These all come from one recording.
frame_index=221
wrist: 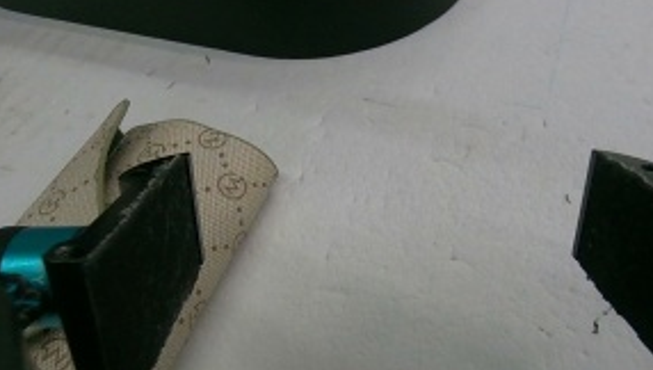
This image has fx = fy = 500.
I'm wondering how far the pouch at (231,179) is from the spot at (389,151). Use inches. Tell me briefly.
They're about 2 inches apart.

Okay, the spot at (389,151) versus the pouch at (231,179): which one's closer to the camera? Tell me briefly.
The pouch at (231,179) is closer to the camera.

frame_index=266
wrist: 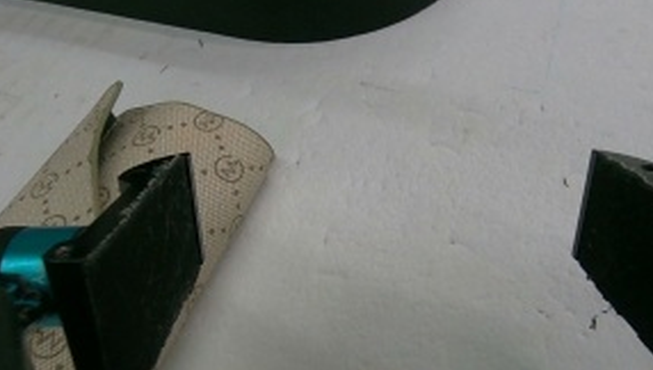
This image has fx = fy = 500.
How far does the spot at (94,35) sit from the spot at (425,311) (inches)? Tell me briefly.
approx 8 inches

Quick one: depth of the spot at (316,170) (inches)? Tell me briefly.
Looks like 7 inches.

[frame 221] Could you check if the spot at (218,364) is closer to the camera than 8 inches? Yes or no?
Yes

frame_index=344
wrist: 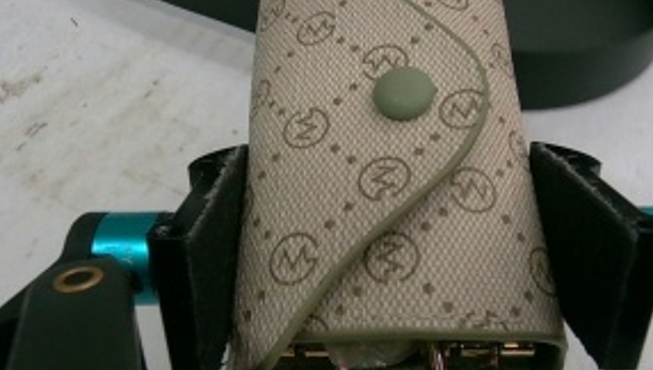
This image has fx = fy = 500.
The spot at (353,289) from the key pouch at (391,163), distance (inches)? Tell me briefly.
Approximately 1 inch.

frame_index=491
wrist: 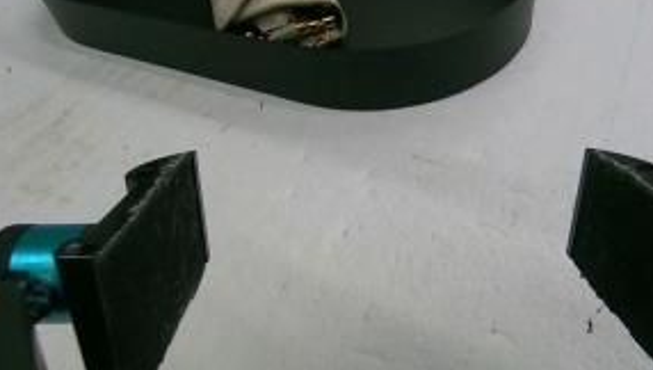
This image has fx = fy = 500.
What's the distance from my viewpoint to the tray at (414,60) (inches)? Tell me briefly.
Estimated at 8 inches.

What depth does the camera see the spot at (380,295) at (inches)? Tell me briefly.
Its depth is about 6 inches.

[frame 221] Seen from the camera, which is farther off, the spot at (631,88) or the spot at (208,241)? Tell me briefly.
The spot at (631,88) is the more distant one.

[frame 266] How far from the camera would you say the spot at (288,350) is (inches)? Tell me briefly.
It's about 5 inches away.

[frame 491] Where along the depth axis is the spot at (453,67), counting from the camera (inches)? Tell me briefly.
Around 8 inches.

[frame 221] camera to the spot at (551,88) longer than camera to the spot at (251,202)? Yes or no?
Yes

